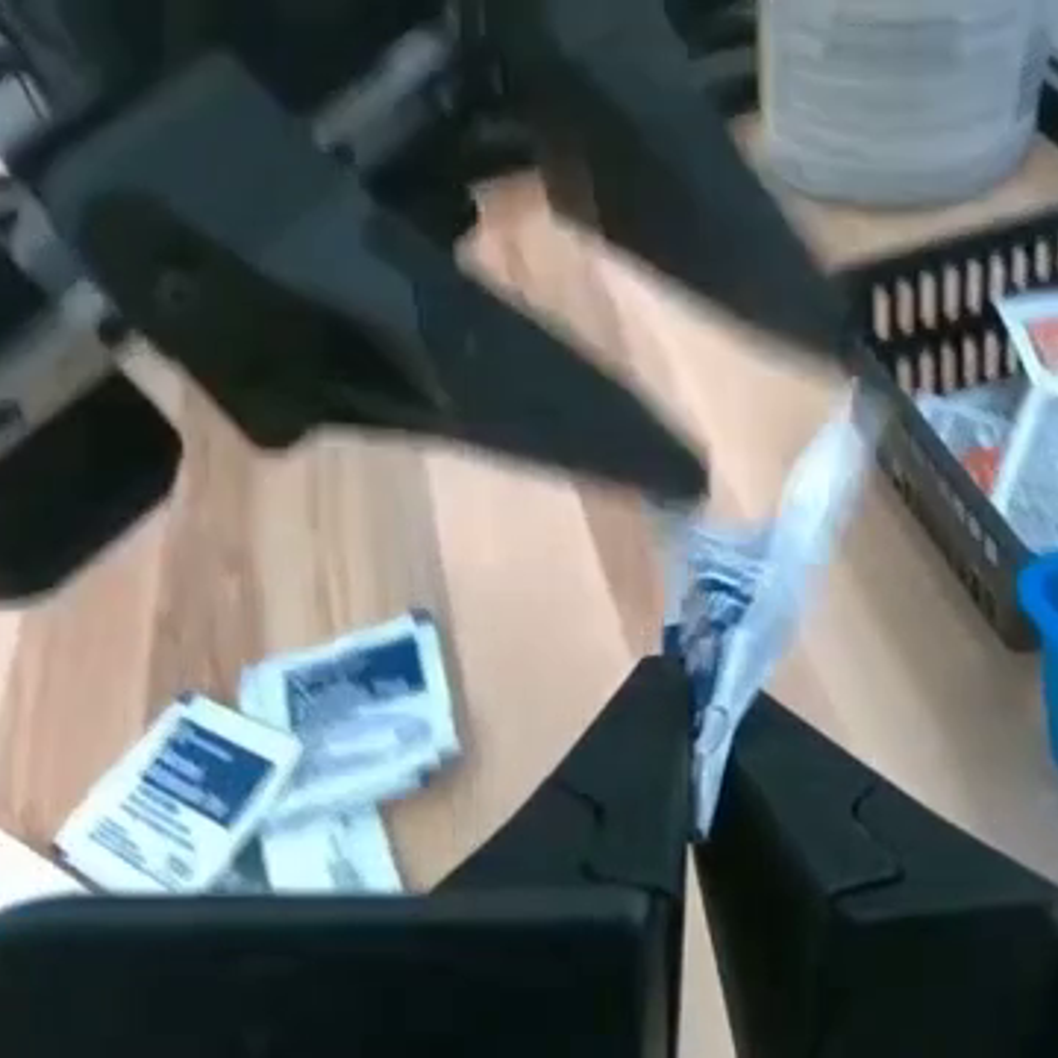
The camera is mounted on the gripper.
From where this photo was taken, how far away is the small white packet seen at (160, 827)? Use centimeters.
23.4 centimeters.
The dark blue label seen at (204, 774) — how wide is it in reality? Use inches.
0.7 inches.
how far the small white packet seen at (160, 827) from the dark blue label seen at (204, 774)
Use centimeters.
1.6 centimeters.
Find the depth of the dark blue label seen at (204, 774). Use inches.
9.5 inches.
